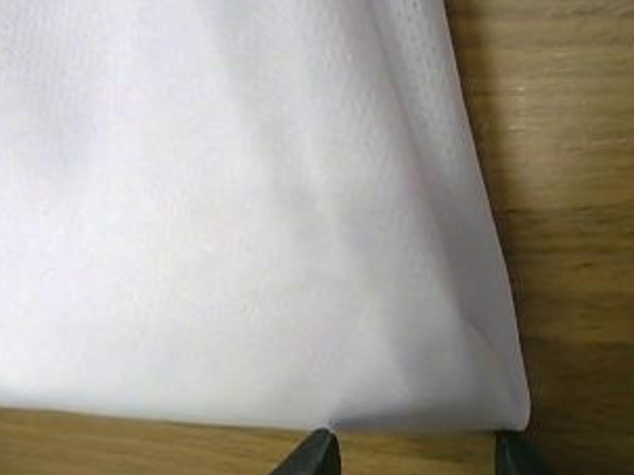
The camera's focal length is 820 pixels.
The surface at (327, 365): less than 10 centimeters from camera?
nope
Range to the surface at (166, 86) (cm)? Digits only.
14.3
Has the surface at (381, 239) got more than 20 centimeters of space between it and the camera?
nope
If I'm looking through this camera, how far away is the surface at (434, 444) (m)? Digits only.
0.154
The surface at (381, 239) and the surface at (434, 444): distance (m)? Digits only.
0.049
